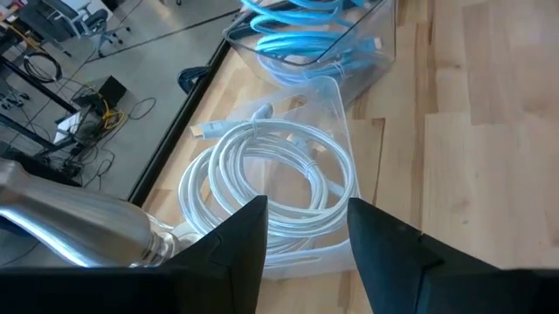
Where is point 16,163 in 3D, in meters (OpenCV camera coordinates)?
(-0.163, 0.002, 0.172)

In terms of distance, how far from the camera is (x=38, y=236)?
18.9 cm

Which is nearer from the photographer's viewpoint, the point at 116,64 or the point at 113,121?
the point at 113,121

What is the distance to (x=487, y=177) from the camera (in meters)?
0.258

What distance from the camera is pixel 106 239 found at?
212 mm

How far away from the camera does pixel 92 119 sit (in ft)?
9.399

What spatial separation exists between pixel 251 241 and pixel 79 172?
9.669 ft

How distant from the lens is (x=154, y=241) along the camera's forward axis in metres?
0.249

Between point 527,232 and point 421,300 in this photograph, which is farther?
point 527,232

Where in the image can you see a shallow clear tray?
(323, 106)

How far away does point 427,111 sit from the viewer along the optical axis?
32.9cm

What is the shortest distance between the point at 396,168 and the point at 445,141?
5.9 cm

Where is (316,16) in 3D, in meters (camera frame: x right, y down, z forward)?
(0.044, -0.186, 0.362)

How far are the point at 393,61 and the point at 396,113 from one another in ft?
0.324

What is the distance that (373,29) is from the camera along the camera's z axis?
13.68 inches

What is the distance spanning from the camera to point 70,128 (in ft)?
8.764

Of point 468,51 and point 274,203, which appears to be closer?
point 274,203

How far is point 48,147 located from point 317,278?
3.216 metres
